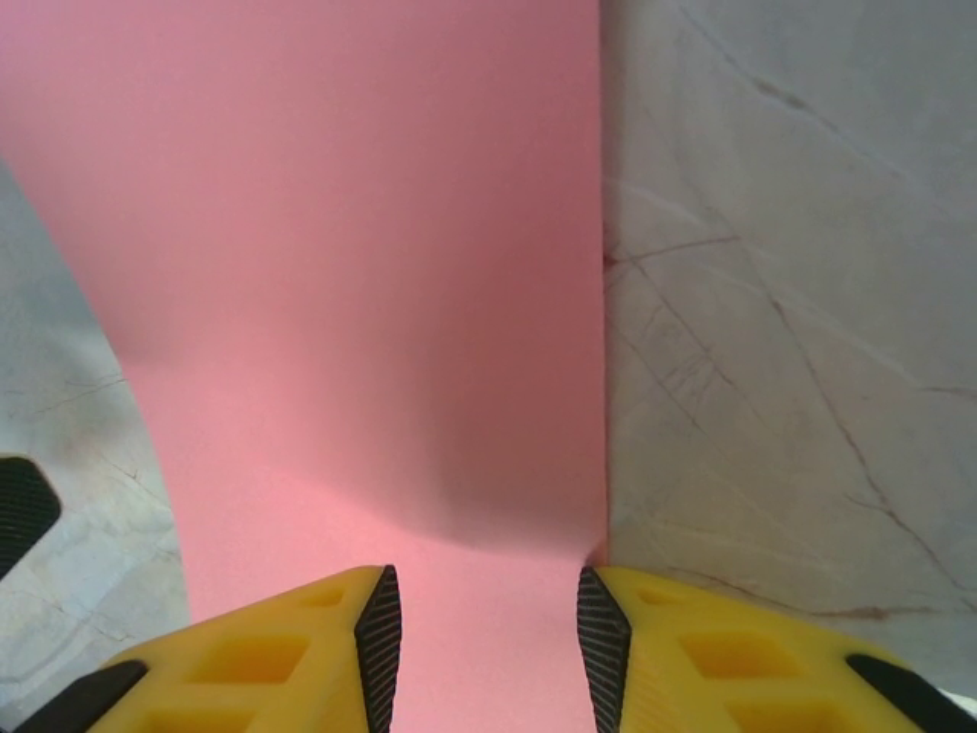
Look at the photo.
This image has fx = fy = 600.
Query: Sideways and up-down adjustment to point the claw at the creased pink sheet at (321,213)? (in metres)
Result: left by 0.024 m; up by 0.055 m
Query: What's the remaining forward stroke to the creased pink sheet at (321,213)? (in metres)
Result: 0.018 m
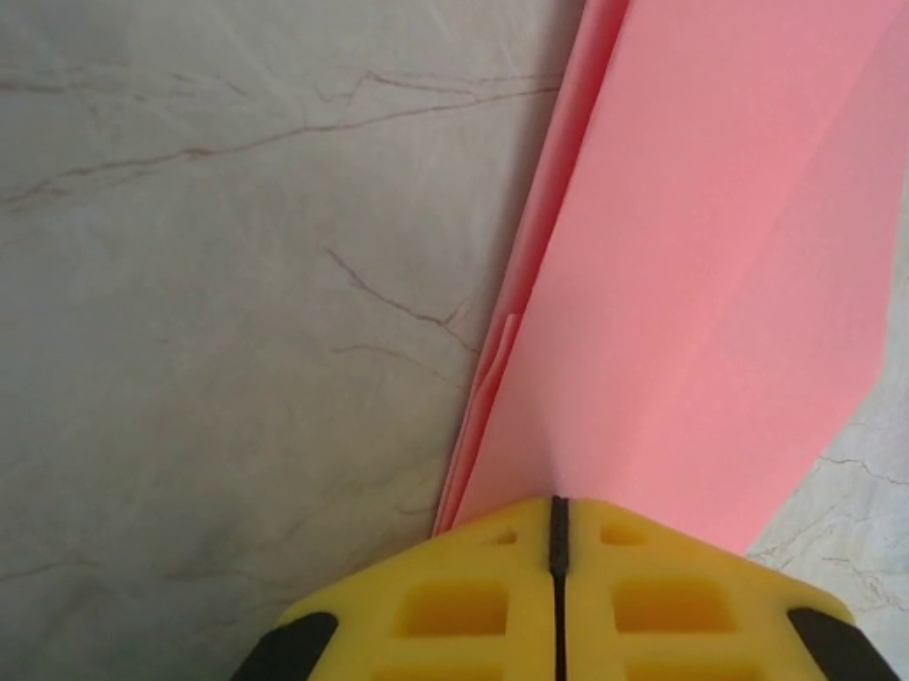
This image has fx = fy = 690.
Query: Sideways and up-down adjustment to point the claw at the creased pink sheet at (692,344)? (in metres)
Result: right by 0.021 m; up by 0.016 m
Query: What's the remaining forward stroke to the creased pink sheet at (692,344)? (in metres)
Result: 0.023 m
